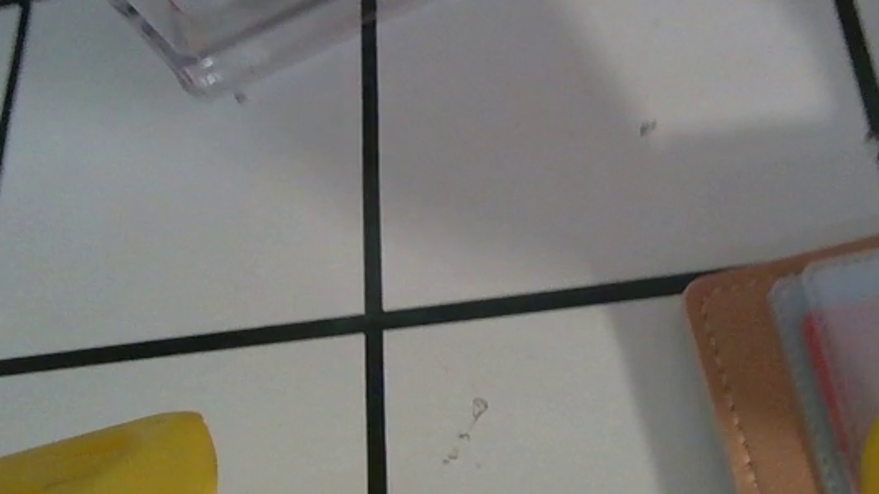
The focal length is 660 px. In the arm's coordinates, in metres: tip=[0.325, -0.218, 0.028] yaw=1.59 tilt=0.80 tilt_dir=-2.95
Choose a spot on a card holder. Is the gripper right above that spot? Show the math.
Card holder: at (745, 421)
Spot straight below the gripper: (557, 444)
Error right in the picture: about 0.031 m
Error up in the picture: about 0.004 m
Picture right, in the arm's axes = (cos(yaw), sin(yaw)) = (cos(1.59), sin(1.59)) = (-0.019, 1.000)
Picture up, in the arm's axes = (-sin(yaw), cos(yaw)) = (-1.000, -0.019)
Move = error right * picture right + error up * picture up = 0.031 * (-0.019, 1.000) + 0.004 * (-1.000, -0.019) = (-0.005, 0.031) m
Target = tip + move = (0.325, -0.218) + (-0.005, 0.031) = (0.320, -0.187) m
Distance to move = sqrt((-0.005)^2 + 0.031^2) = 0.031 m
Lined up (within 0.02 m)? 0.031 >= 0.02, so no
